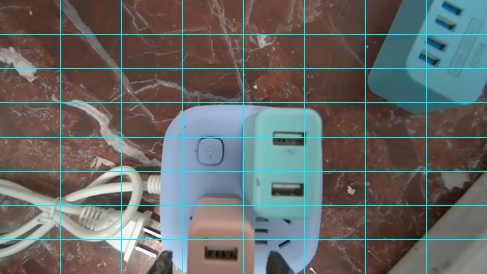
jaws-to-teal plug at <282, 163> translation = 1 inch to the right, 2 inches up, 0 inches forward.
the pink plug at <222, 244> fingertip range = 1 inch.
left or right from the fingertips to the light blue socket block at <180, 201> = Left.
